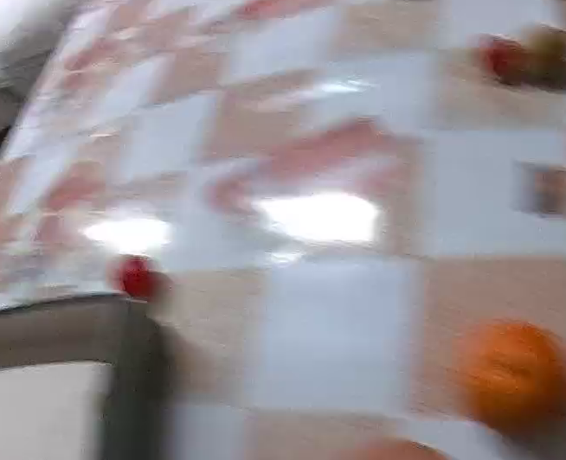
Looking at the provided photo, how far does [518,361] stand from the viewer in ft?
0.458

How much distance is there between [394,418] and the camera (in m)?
0.177

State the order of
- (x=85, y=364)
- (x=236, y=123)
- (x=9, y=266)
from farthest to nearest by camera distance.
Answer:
(x=9, y=266) > (x=236, y=123) > (x=85, y=364)

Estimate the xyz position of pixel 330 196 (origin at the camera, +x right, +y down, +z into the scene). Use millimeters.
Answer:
(21, -15, 241)

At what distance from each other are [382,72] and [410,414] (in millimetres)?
179

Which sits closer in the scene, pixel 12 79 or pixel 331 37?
pixel 331 37

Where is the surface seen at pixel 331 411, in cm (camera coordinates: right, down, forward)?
(1.7, 6.7, 18.9)

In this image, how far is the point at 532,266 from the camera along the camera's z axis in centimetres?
18.3

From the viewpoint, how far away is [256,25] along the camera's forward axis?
0.352m

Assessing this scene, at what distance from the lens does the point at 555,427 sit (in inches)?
5.89

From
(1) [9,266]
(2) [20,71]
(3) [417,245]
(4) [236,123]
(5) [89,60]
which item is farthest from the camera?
(2) [20,71]

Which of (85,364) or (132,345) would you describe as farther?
(85,364)

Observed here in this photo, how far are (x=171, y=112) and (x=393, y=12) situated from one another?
14.8 centimetres

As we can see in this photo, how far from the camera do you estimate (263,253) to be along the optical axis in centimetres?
24.1

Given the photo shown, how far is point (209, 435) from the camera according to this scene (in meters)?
0.208

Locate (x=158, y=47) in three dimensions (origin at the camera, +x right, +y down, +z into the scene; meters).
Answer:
(-0.104, -0.147, 0.402)

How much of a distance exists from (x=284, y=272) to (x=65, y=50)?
0.417 meters

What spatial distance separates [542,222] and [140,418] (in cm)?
18.7

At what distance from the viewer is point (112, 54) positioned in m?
0.440

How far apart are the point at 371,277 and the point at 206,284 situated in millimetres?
81

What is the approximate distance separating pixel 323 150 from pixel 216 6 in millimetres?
211

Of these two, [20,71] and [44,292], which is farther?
[20,71]

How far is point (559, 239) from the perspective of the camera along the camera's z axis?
0.602 ft
